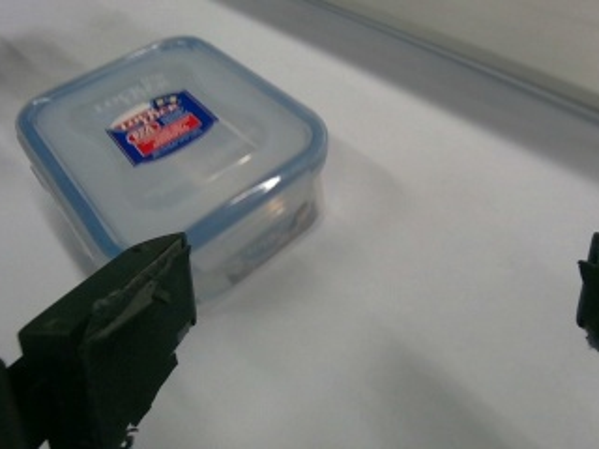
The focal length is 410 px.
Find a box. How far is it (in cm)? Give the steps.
Position in the image: (175, 156)
Edges: (73, 231), (285, 94)
Span in pixels = √((285 - 73)² + (231 - 94)²) = 252 px
Actual span ≈ 9.5 cm
Distance = focal length · actual span / span in pixels = 410 · 9.5 / 252 = 15.5 cm
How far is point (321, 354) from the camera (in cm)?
15.8
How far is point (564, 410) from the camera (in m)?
0.14
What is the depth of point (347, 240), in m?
0.19
